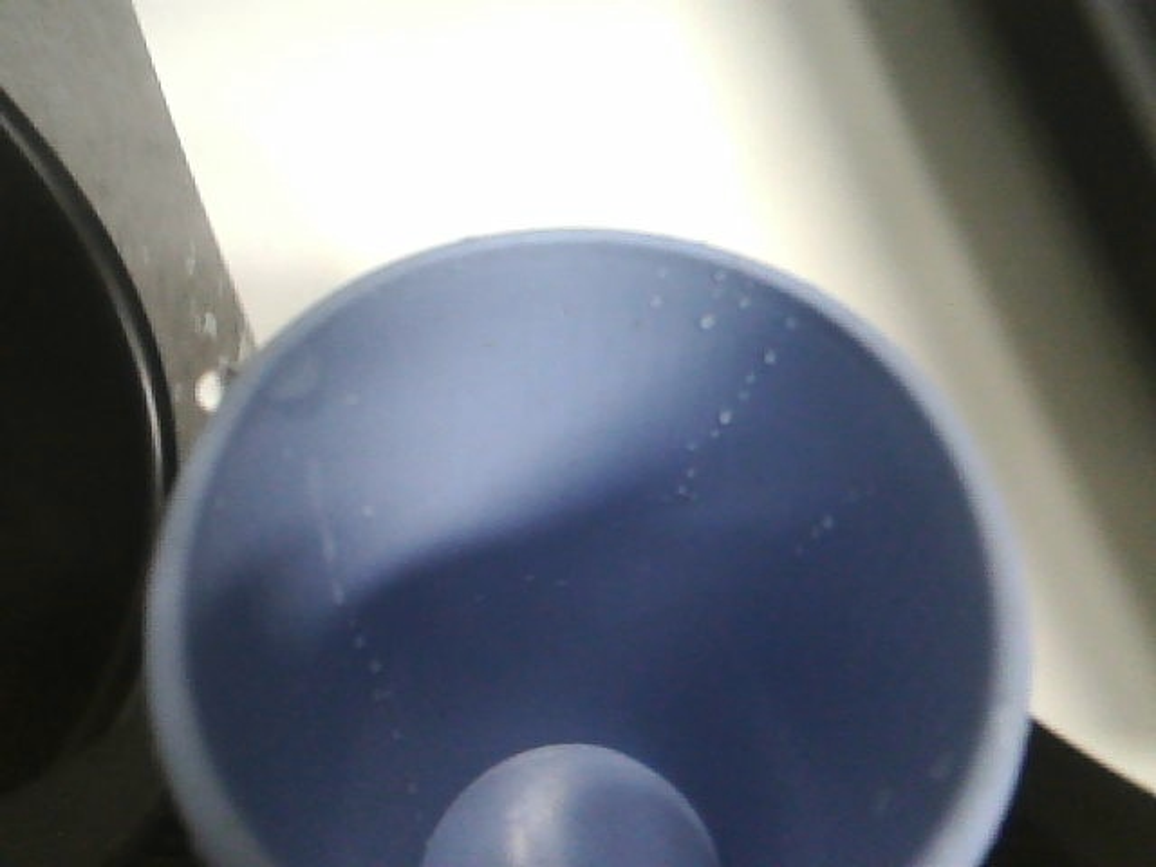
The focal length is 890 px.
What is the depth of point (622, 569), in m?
0.15
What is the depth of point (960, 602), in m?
0.10
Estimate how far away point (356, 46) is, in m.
0.35
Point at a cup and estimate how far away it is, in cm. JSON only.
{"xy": [589, 562], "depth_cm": 15.1}
